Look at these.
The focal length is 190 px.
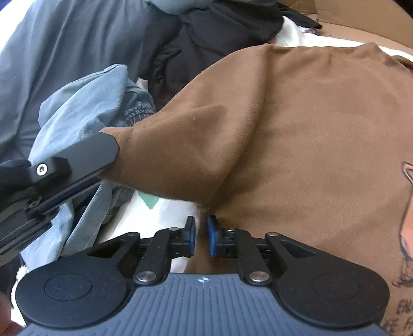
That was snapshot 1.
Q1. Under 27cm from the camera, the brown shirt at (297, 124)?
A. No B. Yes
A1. B

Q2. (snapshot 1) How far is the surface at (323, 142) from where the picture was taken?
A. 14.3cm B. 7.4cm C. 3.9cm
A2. A

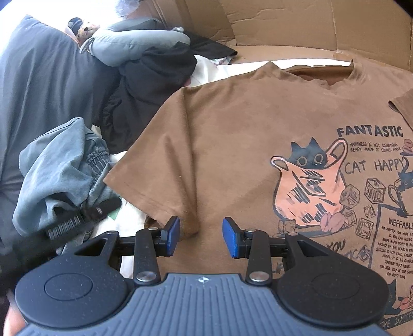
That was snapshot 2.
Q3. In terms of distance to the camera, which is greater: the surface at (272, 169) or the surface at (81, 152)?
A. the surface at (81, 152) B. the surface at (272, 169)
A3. A

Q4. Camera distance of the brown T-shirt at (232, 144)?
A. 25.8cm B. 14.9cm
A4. A

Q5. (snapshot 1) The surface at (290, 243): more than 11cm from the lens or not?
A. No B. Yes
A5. A

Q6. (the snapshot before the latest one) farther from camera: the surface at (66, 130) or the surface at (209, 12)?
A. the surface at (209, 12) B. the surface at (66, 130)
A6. A

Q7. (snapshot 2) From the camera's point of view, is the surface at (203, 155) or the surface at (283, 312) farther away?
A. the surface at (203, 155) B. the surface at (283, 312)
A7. A

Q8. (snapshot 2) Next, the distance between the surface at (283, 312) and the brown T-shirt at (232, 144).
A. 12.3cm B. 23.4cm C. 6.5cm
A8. B

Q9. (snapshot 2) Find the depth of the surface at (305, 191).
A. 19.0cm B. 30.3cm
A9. A

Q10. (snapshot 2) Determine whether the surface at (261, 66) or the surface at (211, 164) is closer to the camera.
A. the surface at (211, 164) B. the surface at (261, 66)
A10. A

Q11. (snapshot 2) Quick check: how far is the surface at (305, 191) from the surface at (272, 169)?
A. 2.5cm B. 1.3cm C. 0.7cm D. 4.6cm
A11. D

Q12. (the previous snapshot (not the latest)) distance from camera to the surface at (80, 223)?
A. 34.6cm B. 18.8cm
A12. B

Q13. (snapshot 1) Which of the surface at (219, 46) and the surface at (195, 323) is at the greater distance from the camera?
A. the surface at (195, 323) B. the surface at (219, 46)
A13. B

